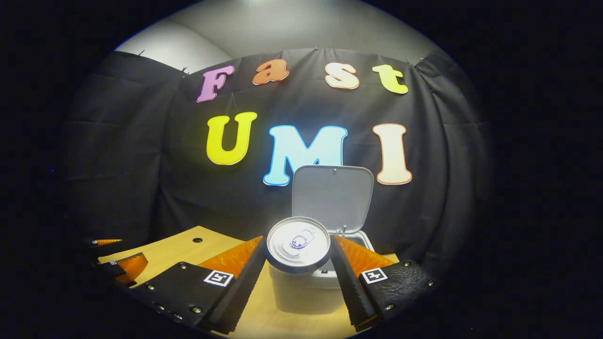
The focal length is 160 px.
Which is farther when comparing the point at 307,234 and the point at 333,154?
the point at 333,154

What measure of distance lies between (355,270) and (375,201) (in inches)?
21.73

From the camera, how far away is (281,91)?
2.126 ft

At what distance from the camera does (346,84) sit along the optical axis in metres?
0.59

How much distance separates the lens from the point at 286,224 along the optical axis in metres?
0.14

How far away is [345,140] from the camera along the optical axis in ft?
1.93

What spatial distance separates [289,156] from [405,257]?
84.0 centimetres

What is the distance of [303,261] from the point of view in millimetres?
109

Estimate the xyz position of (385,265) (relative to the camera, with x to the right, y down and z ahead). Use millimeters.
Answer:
(63, 76, 76)

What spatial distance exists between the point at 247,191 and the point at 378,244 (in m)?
0.66

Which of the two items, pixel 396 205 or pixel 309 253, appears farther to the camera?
pixel 396 205

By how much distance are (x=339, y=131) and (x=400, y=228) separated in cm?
56.9

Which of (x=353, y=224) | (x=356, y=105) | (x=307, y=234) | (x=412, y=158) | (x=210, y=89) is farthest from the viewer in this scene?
(x=210, y=89)

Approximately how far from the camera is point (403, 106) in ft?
1.76

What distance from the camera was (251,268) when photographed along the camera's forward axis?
0.286 ft

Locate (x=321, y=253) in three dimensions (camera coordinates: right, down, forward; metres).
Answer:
(0.020, 0.081, 0.116)

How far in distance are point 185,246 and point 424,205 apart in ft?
3.69

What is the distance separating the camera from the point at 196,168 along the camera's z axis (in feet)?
2.22

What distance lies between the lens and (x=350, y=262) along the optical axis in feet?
0.29

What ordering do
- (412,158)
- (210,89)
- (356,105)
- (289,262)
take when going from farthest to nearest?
(210,89)
(356,105)
(412,158)
(289,262)

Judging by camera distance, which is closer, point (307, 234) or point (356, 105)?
point (307, 234)

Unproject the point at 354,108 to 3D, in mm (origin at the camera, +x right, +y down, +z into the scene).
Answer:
(251, -331, 588)

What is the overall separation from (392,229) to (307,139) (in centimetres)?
59.2
